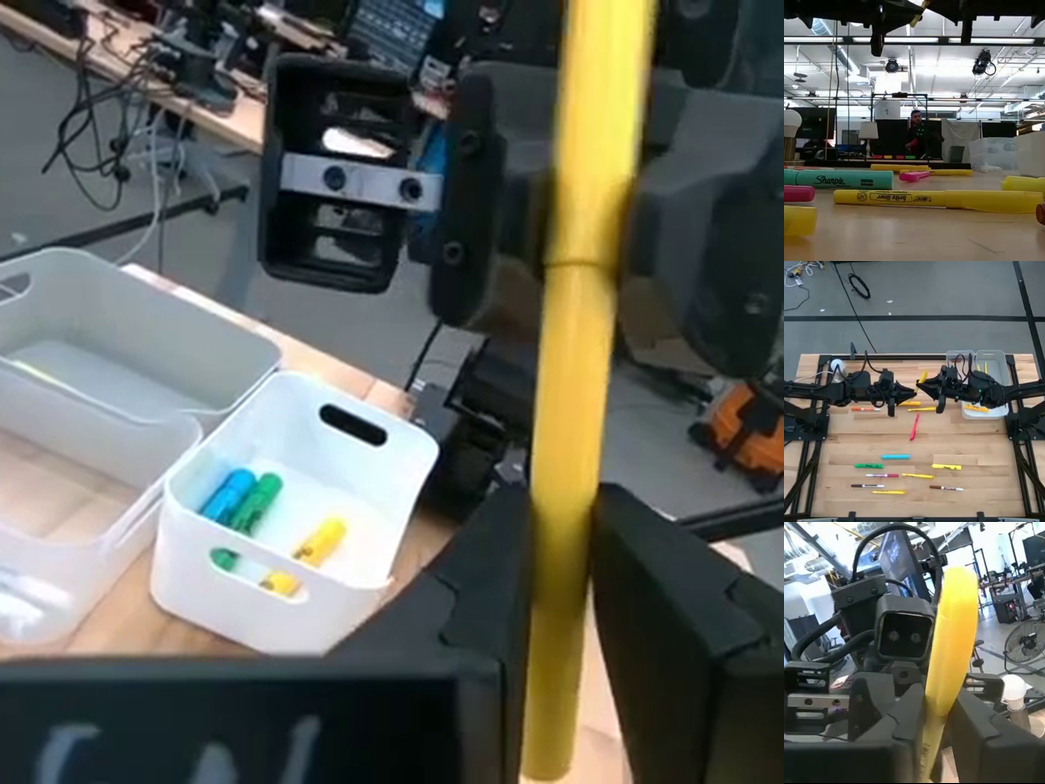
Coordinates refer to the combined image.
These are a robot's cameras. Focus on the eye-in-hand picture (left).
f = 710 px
> For this image, determine the depth of the white bin seen at [289, 512]. Use meters. Tell me briefly.
Approximately 0.53 m.
> For this image, determine the depth of point [5, 254]. Use meters. Tell me briefly.
Approximately 2.40 m.
> For this image, determine the depth of point [437, 471]. Use meters. Tell me briefly.
Approximately 0.61 m.
> For this image, determine the depth of point [588, 35]. Use meters. Tell me briefly.
Approximately 0.09 m.
> For this image, determine the depth of point [312, 304]. Use meters. Tell me briefly.
Approximately 2.98 m.
